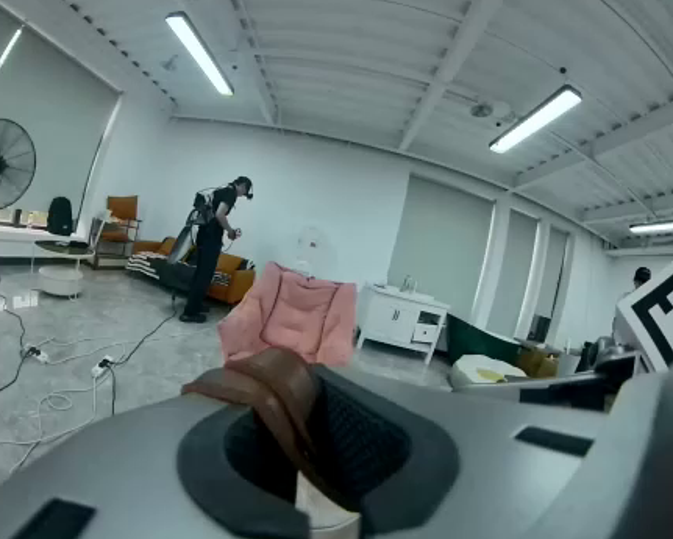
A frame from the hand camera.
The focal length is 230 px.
Q1. armchair visible?
A1. yes

Q2. Would you say the spot at [511, 338] or the spot at [498, 122] is farther from the camera?
A2. the spot at [511, 338]

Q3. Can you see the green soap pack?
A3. no

